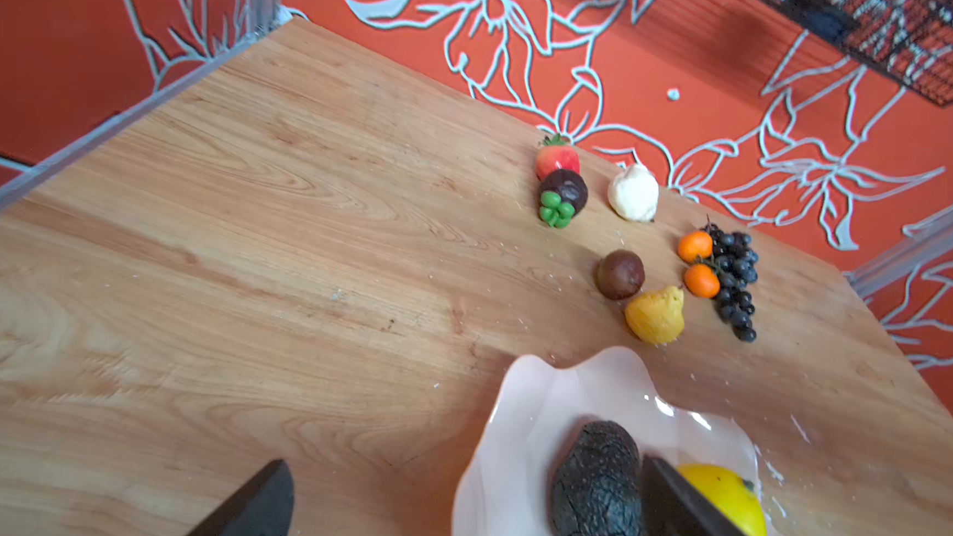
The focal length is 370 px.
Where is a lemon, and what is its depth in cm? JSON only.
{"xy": [651, 312], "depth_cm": 38.0}
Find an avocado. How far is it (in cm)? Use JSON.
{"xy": [596, 502], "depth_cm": 21.4}
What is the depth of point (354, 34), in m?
0.579
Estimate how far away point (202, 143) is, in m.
0.347
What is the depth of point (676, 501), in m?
0.079
